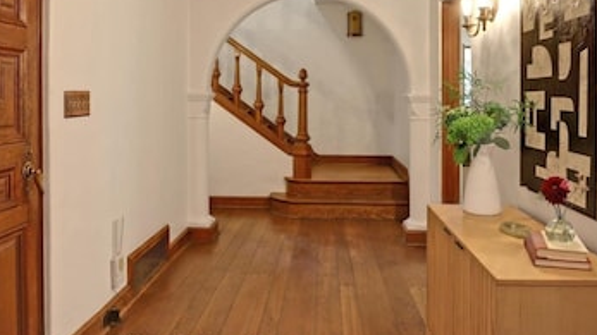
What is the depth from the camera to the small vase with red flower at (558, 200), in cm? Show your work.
Opposite edges: (554, 175), (559, 242)
Actual size across the view ≈ 22.7 cm
Size in pixels = √((559 − 554)² + (242 − 175)²) = 67 px
Focal length ≈ 530 px
Depth = focal length × actual size ÷ size in pixels = 530 × 22.7 ÷ 67 = 179.6 cm
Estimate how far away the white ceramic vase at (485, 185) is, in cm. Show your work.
Opposite edges: (481, 146), (489, 216)
Actual size across the view ≈ 32.3 cm
Size in pixels = √((489 − 481)² + (216 − 146)²) = 70 px
Depth = focal length × actual size ÷ size in pixels = 530 × 32.3 ÷ 70 = 244.6 cm
